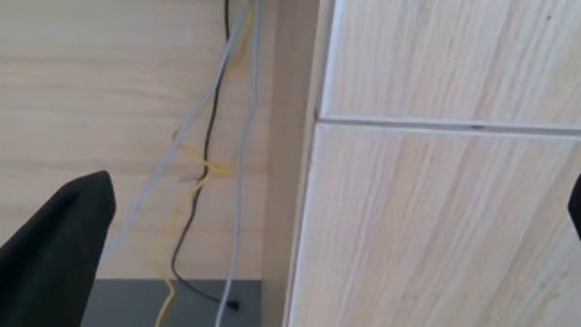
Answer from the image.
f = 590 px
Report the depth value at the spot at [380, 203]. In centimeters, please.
Somewhere near 42.8 centimeters.
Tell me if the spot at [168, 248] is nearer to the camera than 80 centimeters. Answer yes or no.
No.
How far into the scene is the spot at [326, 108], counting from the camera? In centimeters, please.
I'd estimate 36.0 centimeters.
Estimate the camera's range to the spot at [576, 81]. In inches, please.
The depth is 13.9 inches.
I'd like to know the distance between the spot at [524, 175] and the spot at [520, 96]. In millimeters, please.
They're about 75 millimeters apart.
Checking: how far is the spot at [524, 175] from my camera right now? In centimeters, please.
Approximately 41.2 centimeters.
